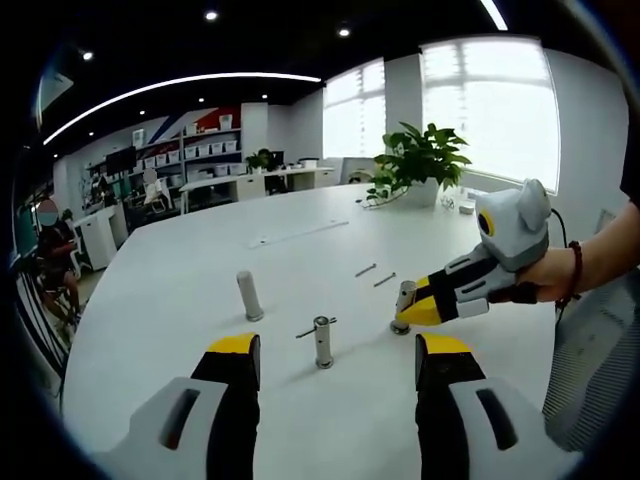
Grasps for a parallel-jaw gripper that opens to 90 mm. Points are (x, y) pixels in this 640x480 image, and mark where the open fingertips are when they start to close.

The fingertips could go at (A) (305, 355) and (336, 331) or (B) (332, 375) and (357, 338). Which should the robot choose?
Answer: A

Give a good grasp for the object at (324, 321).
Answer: [[304, 345], [342, 343]]

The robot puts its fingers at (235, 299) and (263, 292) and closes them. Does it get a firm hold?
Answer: Yes

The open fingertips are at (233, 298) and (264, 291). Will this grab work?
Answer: Yes

